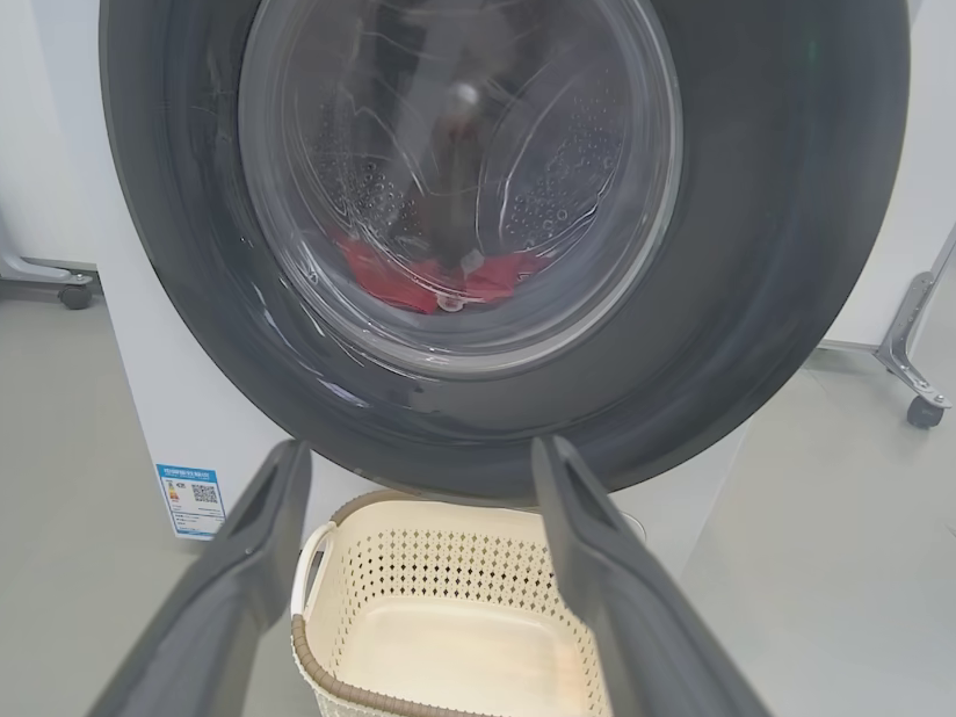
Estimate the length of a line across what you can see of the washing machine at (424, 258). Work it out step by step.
Actual size ≈ 54.1 cm
Endpoints: (99, 258), (864, 258)
Apparent size = 864 − 99 = 765 px
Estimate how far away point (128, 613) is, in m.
0.590
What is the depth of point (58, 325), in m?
1.096
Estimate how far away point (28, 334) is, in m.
1.059
